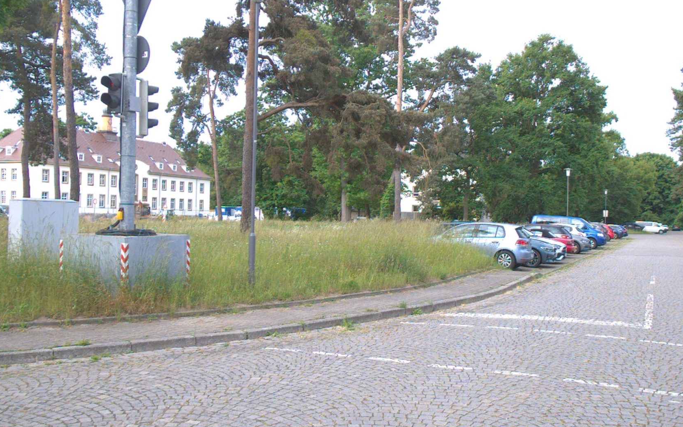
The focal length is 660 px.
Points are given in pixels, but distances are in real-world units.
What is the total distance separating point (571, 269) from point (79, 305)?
58.6 ft

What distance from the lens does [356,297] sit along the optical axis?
12408 mm

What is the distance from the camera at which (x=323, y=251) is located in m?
13.2

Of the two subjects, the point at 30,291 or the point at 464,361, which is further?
the point at 30,291

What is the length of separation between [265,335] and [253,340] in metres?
0.22

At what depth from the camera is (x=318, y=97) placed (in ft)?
83.8

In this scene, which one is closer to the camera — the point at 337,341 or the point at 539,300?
the point at 337,341

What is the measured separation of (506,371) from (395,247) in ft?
25.5

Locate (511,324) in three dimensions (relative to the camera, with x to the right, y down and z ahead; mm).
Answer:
(2586, 1608, 10064)

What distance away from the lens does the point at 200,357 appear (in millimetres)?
7524

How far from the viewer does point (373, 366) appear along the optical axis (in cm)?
711

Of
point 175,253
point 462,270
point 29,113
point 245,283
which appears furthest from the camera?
point 29,113

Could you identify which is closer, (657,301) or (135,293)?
(135,293)

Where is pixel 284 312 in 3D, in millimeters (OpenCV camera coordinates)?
(-920, 1509, 10637)

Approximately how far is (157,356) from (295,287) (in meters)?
4.07

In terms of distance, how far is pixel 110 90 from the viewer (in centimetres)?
1021

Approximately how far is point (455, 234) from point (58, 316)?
11799mm

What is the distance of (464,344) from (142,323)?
444 centimetres

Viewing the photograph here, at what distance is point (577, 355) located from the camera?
7.68 meters

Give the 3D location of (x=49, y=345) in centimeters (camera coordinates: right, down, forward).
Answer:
(-342, 147, 773)

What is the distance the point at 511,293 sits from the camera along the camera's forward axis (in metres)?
14.9

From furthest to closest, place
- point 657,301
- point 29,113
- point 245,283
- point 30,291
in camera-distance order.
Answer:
point 29,113, point 657,301, point 245,283, point 30,291

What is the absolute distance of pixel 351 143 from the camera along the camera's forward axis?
73.0 feet
